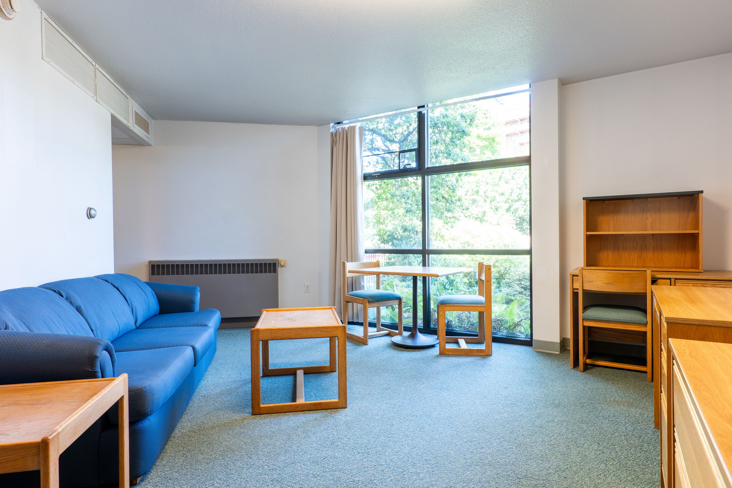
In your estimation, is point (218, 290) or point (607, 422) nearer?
point (607, 422)

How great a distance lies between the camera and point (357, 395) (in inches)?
102

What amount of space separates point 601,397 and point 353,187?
10.2 ft

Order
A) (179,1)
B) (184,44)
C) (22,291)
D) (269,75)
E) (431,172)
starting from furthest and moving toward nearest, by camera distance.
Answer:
(431,172) > (269,75) > (184,44) > (179,1) > (22,291)

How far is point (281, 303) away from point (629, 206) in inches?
144

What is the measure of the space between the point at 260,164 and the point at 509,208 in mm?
2871

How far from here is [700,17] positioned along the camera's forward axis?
8.48ft

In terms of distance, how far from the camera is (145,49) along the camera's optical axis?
3004mm

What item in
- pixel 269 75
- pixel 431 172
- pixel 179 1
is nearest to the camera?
pixel 179 1

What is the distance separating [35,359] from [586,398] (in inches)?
109

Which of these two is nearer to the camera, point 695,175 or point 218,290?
point 695,175

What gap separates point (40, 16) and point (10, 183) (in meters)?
1.09

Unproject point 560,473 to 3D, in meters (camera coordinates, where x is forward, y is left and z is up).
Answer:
(1.71, -0.80, -0.94)

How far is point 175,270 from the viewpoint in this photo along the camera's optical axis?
4664mm

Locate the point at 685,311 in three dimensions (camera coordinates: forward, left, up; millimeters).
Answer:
(1472, -1131, -240)

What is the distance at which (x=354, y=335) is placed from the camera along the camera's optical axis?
4.03 metres

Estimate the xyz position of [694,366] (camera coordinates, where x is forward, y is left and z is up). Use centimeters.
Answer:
(94, -75, -28)

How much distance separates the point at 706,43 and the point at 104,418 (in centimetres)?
422

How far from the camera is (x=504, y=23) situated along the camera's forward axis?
8.72 feet

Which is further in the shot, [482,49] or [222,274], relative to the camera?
[222,274]

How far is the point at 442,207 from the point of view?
4340 mm

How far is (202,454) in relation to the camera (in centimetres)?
189

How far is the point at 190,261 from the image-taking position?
4.70 m
